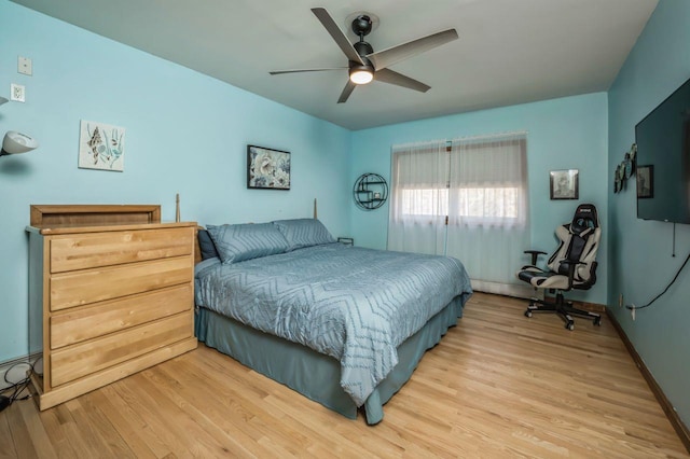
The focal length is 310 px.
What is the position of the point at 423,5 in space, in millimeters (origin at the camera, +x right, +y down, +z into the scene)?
(499, -1427, 1966)

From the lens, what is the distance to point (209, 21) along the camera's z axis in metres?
2.18

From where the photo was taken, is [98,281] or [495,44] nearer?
[98,281]

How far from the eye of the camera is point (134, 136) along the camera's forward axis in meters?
2.55

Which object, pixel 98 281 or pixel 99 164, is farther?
pixel 99 164

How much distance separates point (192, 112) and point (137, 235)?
4.79 feet

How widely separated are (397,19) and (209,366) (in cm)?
277

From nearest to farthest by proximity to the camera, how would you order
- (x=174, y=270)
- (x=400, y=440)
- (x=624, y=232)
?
(x=400, y=440) < (x=174, y=270) < (x=624, y=232)

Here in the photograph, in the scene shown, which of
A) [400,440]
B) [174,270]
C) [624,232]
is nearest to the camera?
[400,440]

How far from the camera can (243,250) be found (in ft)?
9.18

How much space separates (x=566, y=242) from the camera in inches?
134

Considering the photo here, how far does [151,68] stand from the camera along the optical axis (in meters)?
2.66

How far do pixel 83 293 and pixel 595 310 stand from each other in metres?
4.76

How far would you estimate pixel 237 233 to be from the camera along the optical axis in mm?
2889

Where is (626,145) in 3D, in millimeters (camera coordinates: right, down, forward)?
(2457, -728, 2686)

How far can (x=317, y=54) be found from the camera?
2.60 metres

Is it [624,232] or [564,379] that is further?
[624,232]

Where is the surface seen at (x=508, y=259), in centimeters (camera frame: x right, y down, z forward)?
(209, 38, 395)

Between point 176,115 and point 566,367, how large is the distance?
382 centimetres

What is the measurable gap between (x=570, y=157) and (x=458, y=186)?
127cm

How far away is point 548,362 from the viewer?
2.31m

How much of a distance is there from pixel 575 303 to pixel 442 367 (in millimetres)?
2429

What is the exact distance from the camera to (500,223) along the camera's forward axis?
397 cm
